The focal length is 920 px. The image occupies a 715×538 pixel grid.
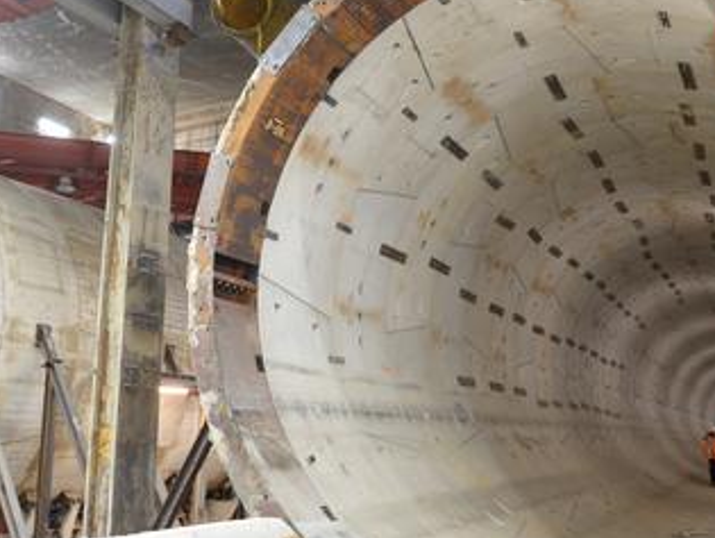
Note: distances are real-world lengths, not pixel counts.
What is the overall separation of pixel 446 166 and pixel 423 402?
1.54 meters

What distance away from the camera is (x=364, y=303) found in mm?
5515

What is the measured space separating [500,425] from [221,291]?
4115 millimetres

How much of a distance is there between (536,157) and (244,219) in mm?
3248

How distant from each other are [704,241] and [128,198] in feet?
23.1

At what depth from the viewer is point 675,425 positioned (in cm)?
1941

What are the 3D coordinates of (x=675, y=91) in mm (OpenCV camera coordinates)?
(1934, -1108, 5979)

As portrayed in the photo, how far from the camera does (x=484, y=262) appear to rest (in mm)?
7570

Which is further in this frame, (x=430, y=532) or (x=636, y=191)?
(x=636, y=191)

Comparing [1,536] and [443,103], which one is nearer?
[443,103]

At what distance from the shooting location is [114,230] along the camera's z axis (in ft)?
21.2

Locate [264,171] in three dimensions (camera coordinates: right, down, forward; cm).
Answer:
(-46, -48, 450)

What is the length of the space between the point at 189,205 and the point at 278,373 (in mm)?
5957

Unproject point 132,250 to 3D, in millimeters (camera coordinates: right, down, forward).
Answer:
(-1605, -125, 6411)

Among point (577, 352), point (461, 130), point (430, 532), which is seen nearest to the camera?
point (430, 532)

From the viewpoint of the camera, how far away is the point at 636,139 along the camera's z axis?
721 centimetres

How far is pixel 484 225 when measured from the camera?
23.8 ft

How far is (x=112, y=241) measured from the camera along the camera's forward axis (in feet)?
21.1

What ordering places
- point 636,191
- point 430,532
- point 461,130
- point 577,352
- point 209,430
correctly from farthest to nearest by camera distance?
point 577,352 → point 636,191 → point 461,130 → point 430,532 → point 209,430

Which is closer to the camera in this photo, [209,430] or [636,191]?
[209,430]

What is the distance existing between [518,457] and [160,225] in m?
3.40

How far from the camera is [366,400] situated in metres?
5.29

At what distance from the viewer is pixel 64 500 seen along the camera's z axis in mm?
7847
